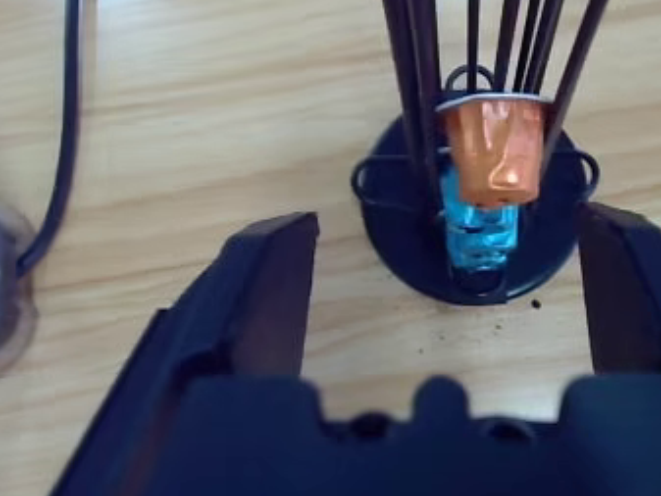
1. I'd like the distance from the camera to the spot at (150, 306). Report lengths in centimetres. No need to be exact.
The depth is 30 centimetres.
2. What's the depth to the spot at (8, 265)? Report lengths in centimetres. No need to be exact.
Somewhere near 30 centimetres.
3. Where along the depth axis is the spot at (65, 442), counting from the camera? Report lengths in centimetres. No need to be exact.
Roughly 30 centimetres from the viewpoint.
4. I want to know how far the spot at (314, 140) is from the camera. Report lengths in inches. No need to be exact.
12 inches.
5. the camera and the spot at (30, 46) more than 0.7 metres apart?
nope
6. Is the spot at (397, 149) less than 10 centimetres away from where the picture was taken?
nope
